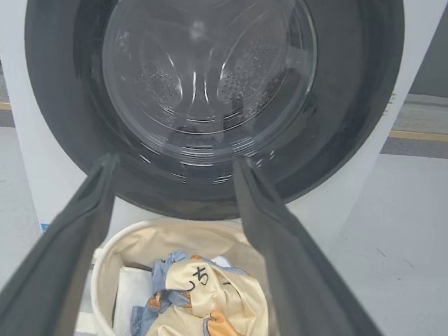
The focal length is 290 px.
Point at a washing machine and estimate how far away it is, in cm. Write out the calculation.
Pixel: (211, 45)
Edge pixels: (7, 88), (409, 88)
Apparent span = 409 - 7 = 402 px
Physical span ≈ 58.9 cm
Depth = focal length · physical span / apparent span = 290 · 58.9 / 402 = 42.5 cm
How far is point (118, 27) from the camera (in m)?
0.39
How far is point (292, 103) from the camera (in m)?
0.44
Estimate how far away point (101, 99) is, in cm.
43.3
